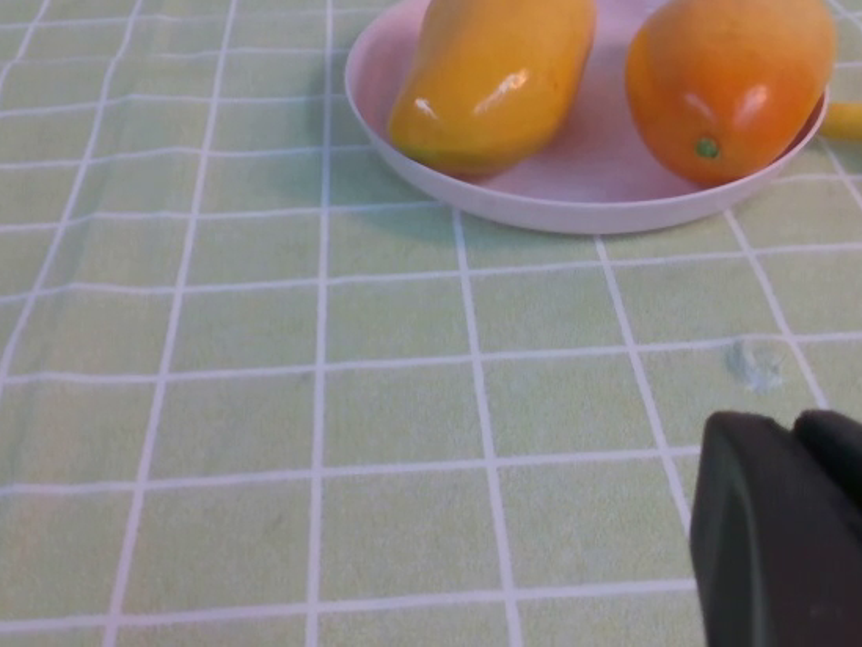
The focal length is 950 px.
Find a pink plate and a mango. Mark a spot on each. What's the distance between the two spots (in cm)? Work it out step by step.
Pink plate: at (597, 182), depth ≈ 35.6 cm
Mango: at (506, 35), depth ≈ 33.6 cm
Gap across the image ≈ 6.2 cm
Depth gap = 35.6 − 33.6 = 2.0 cm
Total distance = √(gap across the image² + depth gap²) = √(6.2² + 2.0²) = 6.5 cm
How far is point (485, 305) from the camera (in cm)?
31.2
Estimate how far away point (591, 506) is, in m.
0.253
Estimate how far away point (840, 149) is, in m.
0.367
